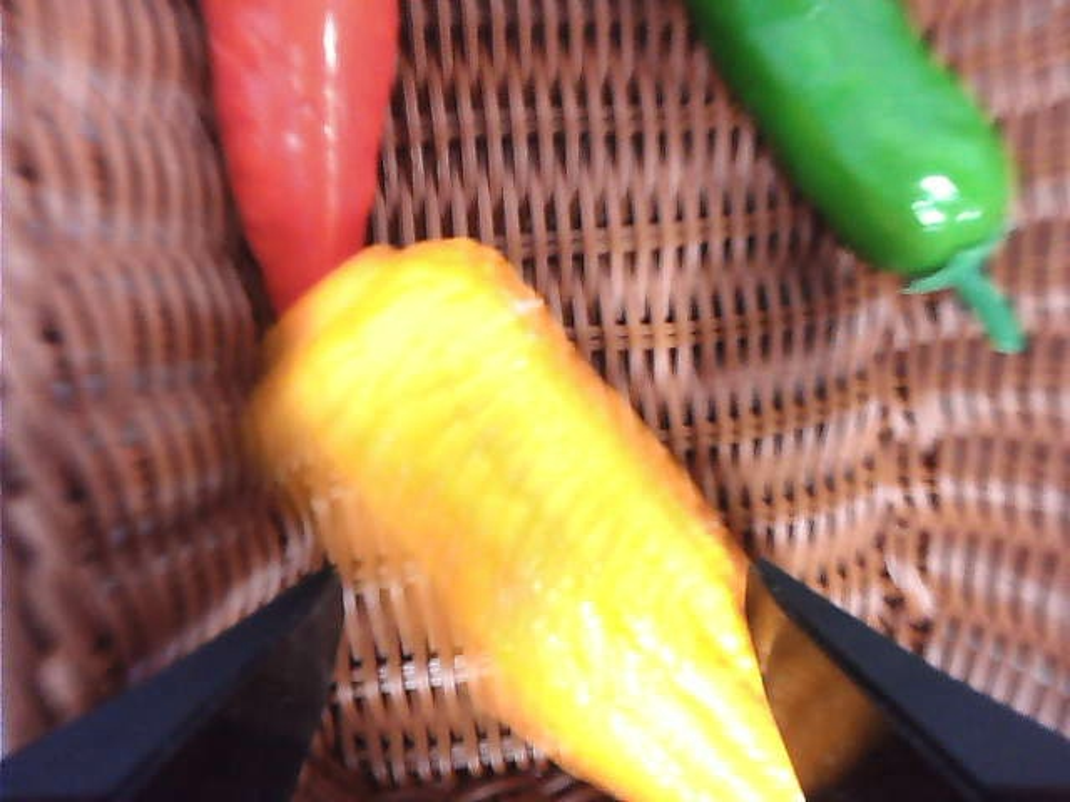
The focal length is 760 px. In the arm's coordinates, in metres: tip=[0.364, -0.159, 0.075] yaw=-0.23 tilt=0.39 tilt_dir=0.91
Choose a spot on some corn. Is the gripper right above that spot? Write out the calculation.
Corn: pixel (520, 535)
Spot straight below the gripper: (553, 584)
Gap right in the image ≈ -0.005 m
Gap up in the image ≈ 0.009 m
Image right, in the arm's axes = (cos(yaw), sin(yaw)) = (cos(-0.23), sin(-0.23)) = (0.974, -0.228)
Image up, in the arm's axes = (-sin(yaw), cos(yaw)) = (0.228, 0.974)
Move = gap right * image right + gap up * image up = -0.005 * (0.974, -0.228) + 0.009 * (0.228, 0.974) = (-0.003, 0.010) m
Goal = tip + move = (0.364, -0.159) + (-0.003, 0.010) = (0.361, -0.149) m
Distance to move = sqrt((-0.003)^2 + 0.010^2) = 0.010 m
Lined up (within 0.02 m)? 0.010 < 0.02, so yes
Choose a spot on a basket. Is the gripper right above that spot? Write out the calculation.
Basket: pixel (136, 335)
Spot straight below the gripper: (553, 584)
Gap right in the image ≈ -0.061 m
Gap up in the image ≈ 0.040 m
Image right, in the arm's axes = (cos(yaw), sin(yaw)) = (cos(-0.23), sin(-0.23)) = (0.974, -0.228)
Image up, in the arm's axes = (-sin(yaw), cos(yaw)) = (0.228, 0.974)
Move = gap right * image right + gap up * image up = -0.061 * (0.974, -0.228) + 0.040 * (0.228, 0.974) = (-0.050, 0.053) m
Goal = tip + move = (0.364, -0.159) + (-0.050, 0.053) = (0.314, -0.106) m
Distance to move = sqrt((-0.050)^2 + 0.053^2) = 0.073 m
Lined up (within 0.02 m)? 0.073 >= 0.02, so no
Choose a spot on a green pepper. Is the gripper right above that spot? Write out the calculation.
Green pepper: pixel (861, 136)
Spot straight below the gripper: (553, 584)
Gap right in the image ≈ 0.061 m
Gap up in the image ≈ 0.079 m
Image right, in the arm's axes = (cos(yaw), sin(yaw)) = (cos(-0.23), sin(-0.23)) = (0.974, -0.228)
Image up, in the arm's axes = (-sin(yaw), cos(yaw)) = (0.228, 0.974)
Move = gap right * image right + gap up * image up = 0.061 * (0.974, -0.228) + 0.079 * (0.228, 0.974) = (0.077, 0.063) m
Goal = tip + move = (0.364, -0.159) + (0.077, 0.063) = (0.441, -0.096) m
Distance to move = sqrt(0.077^2 + 0.063^2) = 0.099 m
Lined up (within 0.02 m)? 0.099 >= 0.02, so no
